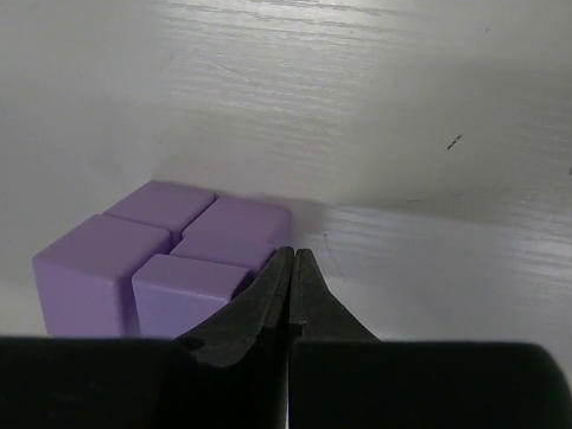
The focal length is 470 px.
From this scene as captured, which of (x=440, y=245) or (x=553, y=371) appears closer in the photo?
(x=553, y=371)

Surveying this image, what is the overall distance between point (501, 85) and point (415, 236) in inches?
2.27

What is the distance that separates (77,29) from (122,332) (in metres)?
0.109

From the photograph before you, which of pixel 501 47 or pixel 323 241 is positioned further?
pixel 323 241

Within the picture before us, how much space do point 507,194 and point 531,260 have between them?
2.6cm

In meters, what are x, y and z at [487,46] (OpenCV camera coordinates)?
(0.058, -0.048, 0.129)

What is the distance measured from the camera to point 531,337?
0.165 metres

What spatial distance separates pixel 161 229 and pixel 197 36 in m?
0.066

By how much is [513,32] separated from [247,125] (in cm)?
8.9

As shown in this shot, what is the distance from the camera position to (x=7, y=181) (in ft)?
0.701

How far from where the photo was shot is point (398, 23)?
13.4cm

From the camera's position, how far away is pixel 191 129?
0.564 ft

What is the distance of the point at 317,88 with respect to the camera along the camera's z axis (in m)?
0.150

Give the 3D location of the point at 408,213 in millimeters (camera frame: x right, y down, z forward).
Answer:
(43, 0, 160)

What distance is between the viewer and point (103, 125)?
0.183 meters

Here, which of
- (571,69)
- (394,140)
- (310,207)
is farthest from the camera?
(310,207)

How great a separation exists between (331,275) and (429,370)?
149mm

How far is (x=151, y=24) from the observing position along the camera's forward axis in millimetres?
159

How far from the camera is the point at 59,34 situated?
0.564 ft

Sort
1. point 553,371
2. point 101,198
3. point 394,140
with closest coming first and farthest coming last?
point 553,371 → point 394,140 → point 101,198

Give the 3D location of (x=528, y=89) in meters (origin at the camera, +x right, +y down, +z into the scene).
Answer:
(0.071, -0.037, 0.130)

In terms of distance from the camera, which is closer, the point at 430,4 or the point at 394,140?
the point at 430,4

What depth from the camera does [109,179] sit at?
194 mm
